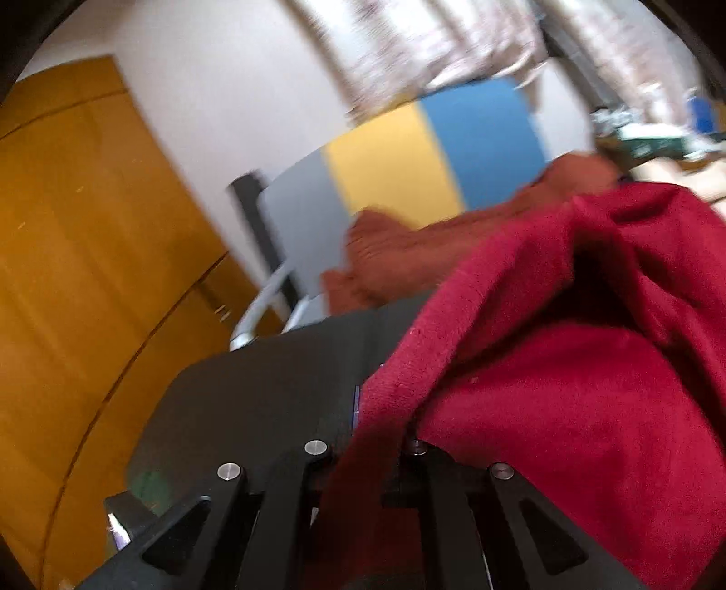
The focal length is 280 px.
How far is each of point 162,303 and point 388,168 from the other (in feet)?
3.637

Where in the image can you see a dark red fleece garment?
[567, 372]

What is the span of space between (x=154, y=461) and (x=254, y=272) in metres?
1.263

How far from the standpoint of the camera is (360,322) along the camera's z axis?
21.65 inches

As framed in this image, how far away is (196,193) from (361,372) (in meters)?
1.518

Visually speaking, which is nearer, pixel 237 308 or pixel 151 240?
pixel 151 240

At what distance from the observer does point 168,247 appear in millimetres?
1106

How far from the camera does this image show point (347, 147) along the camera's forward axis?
0.877 metres

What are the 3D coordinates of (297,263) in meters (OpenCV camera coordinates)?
(-0.274, -0.236, 1.152)

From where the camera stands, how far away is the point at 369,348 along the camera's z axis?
0.482m

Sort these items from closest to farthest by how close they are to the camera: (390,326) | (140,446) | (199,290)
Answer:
(390,326) < (140,446) < (199,290)

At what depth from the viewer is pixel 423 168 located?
83.1 cm

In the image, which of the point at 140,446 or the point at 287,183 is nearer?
the point at 140,446

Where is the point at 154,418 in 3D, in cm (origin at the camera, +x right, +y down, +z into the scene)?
(-73.7, 35.5, 74.2)

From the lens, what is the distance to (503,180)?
76.4 cm

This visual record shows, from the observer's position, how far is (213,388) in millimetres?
664

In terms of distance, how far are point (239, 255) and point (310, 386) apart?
1340 mm

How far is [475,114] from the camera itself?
69.0cm
